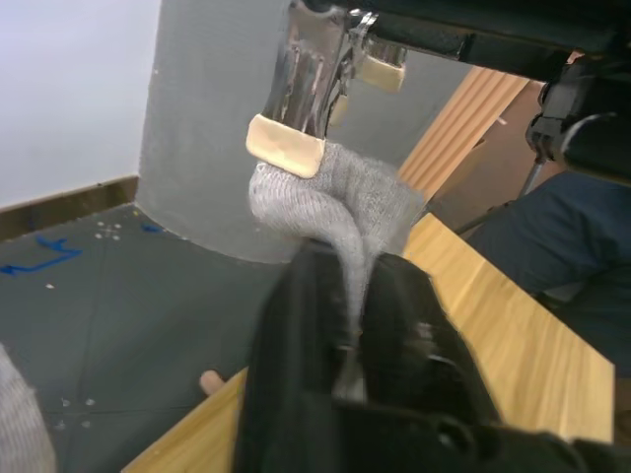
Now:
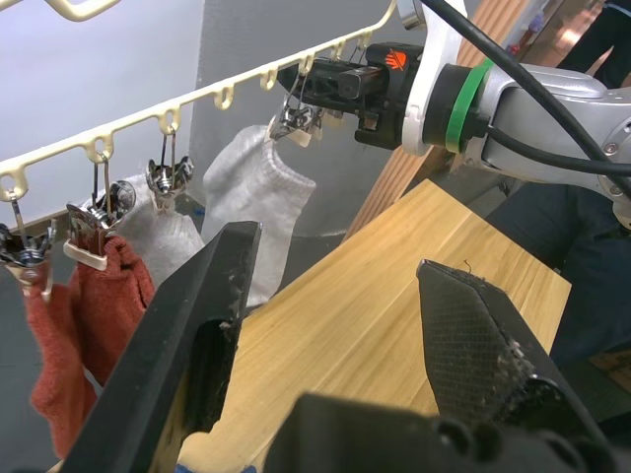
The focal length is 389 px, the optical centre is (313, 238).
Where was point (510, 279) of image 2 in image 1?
[542, 360]
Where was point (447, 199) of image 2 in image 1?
[455, 240]
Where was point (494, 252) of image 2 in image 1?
[517, 319]
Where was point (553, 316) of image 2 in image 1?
[602, 419]
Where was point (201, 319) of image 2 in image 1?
on the gripper
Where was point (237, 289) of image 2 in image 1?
on the gripper
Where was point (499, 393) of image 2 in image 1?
on the gripper
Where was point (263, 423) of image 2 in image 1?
out of view
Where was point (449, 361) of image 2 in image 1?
on the gripper
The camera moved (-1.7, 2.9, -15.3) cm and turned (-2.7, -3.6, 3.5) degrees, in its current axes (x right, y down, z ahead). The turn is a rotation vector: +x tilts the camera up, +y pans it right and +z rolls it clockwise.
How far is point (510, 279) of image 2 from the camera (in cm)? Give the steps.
Match in image 1: (542, 360)
Lens distortion: small
Without the rotation = (542, 360) rotated by (2.7, 3.6, -3.5) degrees = (580, 329)
Shift in x = 580 - 510 = 70 px
Pixels from centre = 580 - 313 = 267 px
Depth = (focal length × move right - pixels from centre × move ahead) / shift = (389 × (-1.7) - 267 × (-15.3)) / 70 = (-661.3 - (-4085.1)) / 70 = 3423.8 / 70 = 48.9 cm
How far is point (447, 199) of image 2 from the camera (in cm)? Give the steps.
Match in image 1: (455, 240)
Lens distortion: small
Without the rotation = (455, 240) rotated by (2.7, 3.6, -3.5) degrees = (483, 212)
Shift in x = 483 - 447 = 36 px
Pixels from centre = 483 - 313 = 170 px
Depth = (focal length × move right - pixels from centre × move ahead) / shift = (389 × (-1.7) - 170 × (-15.3)) / 36 = (-661.3 - (-2601)) / 36 = 1939.7 / 36 = 53.9 cm
